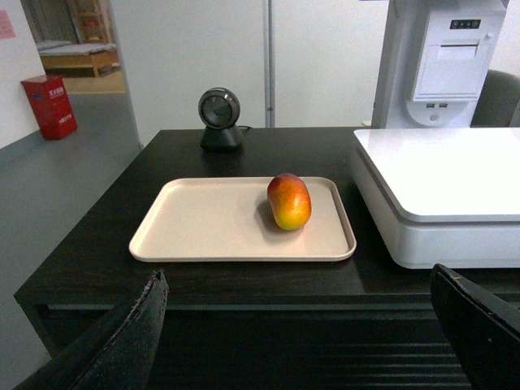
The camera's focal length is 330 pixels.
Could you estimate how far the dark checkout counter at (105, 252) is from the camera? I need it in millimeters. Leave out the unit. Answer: 445
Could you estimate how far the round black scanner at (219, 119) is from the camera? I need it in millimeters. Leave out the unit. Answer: 723
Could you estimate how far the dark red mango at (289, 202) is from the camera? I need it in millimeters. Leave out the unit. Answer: 450
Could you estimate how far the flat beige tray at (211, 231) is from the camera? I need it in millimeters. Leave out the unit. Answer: 476
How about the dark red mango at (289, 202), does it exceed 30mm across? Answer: Yes
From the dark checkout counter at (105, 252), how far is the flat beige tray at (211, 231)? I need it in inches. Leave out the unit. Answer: 5.8
